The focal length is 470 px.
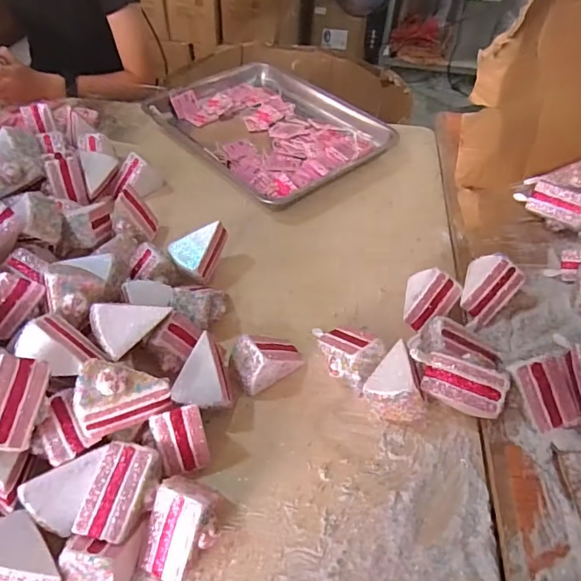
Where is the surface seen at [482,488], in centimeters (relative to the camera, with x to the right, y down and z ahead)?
(21.8, 22.5, 53.9)

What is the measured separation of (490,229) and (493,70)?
0.816ft

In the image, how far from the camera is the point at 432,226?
848 millimetres

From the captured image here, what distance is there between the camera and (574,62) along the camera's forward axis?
722 mm

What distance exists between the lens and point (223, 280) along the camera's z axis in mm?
750

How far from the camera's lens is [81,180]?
852 mm

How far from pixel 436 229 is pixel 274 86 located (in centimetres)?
63.6

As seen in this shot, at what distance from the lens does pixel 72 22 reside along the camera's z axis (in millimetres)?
1215

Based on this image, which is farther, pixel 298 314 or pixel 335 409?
pixel 298 314

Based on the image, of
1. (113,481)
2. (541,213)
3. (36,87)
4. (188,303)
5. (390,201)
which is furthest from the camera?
(36,87)

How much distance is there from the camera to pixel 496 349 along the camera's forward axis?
2.064 feet

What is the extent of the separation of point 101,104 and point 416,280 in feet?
3.072

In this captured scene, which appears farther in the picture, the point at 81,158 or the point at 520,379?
the point at 81,158

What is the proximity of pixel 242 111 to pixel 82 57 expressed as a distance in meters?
0.477

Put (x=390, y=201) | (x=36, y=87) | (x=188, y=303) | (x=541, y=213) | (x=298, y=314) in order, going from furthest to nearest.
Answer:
(x=36, y=87)
(x=390, y=201)
(x=541, y=213)
(x=298, y=314)
(x=188, y=303)

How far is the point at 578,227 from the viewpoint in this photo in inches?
30.71

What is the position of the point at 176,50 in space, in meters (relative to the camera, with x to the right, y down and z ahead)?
(-0.588, -1.241, 2.448)

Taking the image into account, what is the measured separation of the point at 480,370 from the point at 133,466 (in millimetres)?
396

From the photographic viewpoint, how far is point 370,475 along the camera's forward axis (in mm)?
547

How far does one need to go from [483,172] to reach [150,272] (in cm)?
57.5

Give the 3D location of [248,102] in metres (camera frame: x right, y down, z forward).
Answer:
(-0.103, -0.462, 1.164)

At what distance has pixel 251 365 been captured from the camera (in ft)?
1.921

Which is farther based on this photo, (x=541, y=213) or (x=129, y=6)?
(x=129, y=6)
